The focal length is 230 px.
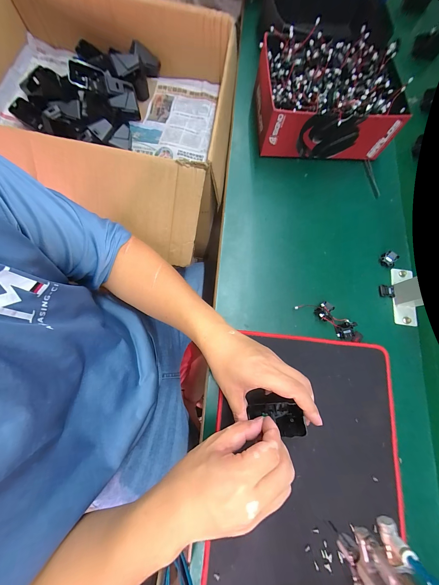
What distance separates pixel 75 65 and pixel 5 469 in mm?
661

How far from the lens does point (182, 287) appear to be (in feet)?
1.15

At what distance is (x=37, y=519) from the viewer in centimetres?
22.2

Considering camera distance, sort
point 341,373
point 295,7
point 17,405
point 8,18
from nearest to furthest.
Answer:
point 17,405
point 341,373
point 8,18
point 295,7

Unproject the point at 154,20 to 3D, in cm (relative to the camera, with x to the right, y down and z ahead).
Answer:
(-12.4, -52.2, 44.0)

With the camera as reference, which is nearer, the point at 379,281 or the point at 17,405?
the point at 17,405

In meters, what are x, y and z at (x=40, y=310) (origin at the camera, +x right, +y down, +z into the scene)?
(-0.183, 0.018, 0.234)

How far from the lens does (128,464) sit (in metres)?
0.41

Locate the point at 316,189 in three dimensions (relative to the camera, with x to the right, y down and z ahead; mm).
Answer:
(186, -198, 441)

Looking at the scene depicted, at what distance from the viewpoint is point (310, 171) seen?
448 millimetres

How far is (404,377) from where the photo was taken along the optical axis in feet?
1.19

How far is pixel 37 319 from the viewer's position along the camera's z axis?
23.3 cm

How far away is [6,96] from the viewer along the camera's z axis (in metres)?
0.48

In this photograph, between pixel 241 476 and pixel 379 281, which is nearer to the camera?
pixel 241 476

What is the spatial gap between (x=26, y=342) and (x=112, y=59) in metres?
0.60

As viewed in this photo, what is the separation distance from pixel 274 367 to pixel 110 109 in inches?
24.21

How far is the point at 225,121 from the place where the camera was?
407 mm

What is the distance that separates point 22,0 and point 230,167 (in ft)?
1.69

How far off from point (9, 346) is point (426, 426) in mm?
546

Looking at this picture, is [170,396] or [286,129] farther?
[170,396]

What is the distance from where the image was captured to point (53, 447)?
25.0 centimetres

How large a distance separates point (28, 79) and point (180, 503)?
2.660 feet

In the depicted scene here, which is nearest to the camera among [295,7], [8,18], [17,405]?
[17,405]
